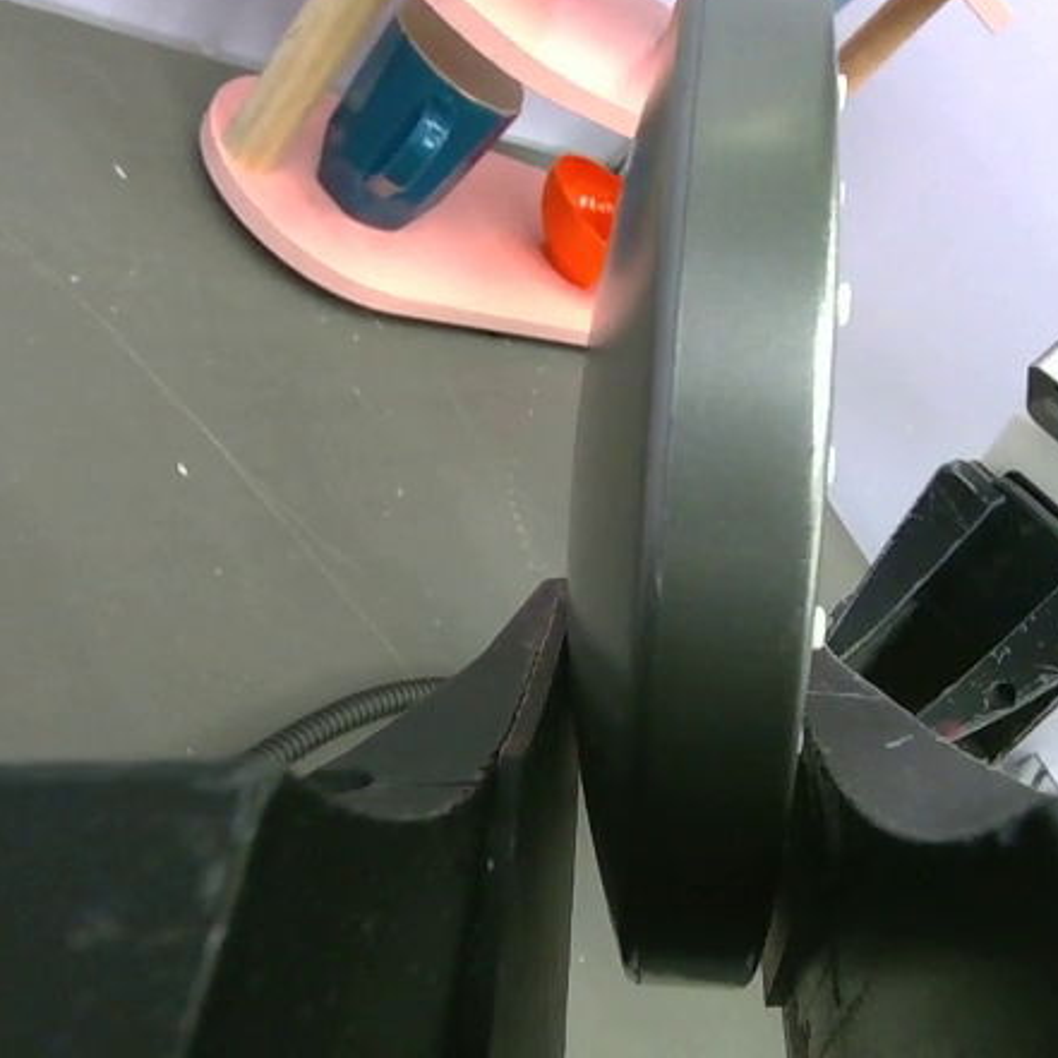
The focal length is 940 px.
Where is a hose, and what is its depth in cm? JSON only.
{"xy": [329, 716], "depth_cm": 39.0}
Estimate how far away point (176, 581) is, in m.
0.379
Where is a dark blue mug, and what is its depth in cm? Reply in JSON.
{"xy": [425, 104], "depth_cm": 48.3}
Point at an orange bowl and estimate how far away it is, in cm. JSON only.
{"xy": [581, 193], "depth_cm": 69.0}
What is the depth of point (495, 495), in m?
0.550
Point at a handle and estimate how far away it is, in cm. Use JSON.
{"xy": [399, 169], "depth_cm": 48.4}
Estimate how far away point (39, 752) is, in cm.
30.9
